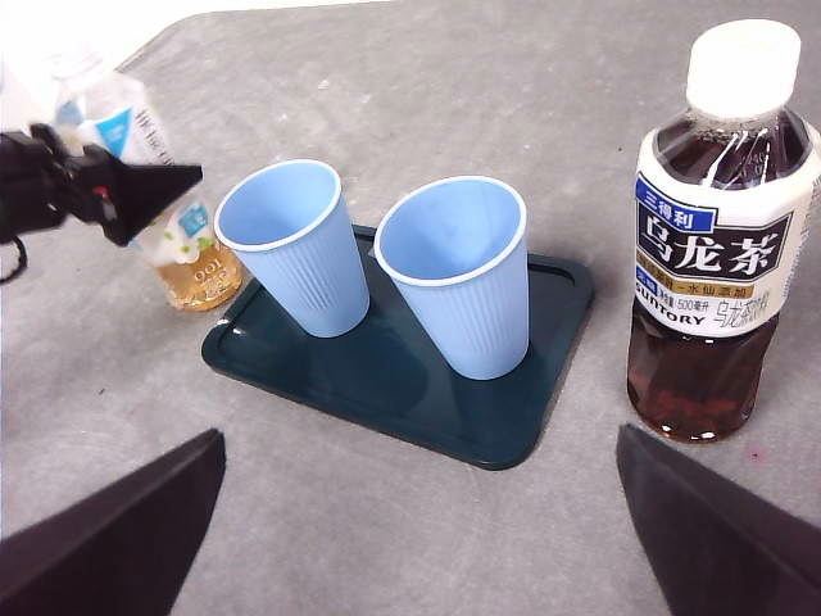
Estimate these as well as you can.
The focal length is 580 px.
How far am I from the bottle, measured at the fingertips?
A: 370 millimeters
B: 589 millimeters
A

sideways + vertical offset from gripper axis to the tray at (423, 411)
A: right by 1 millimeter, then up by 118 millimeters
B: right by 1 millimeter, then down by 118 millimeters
B

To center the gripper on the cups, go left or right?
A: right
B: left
B

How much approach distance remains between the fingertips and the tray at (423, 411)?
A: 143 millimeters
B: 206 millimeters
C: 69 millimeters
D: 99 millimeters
B

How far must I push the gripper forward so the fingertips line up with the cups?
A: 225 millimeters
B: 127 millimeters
A

